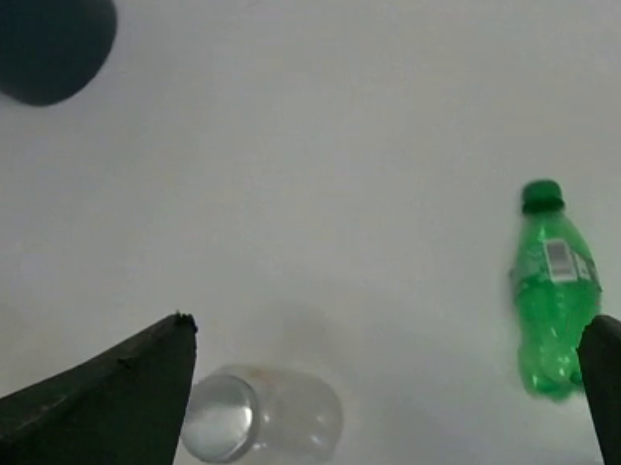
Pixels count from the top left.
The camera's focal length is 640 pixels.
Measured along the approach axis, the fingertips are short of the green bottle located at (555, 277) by 17.4 cm.
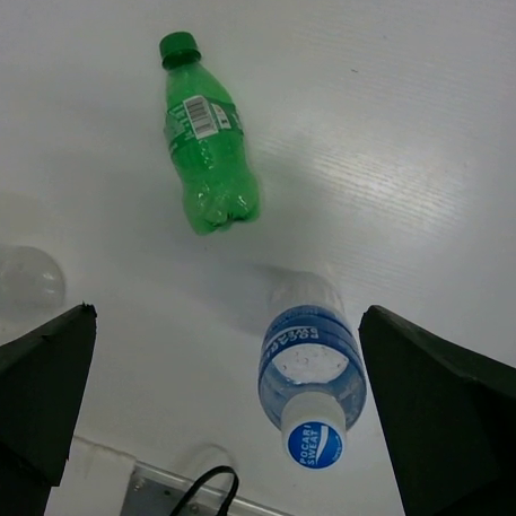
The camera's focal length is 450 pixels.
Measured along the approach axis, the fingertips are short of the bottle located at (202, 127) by 19.9 cm.
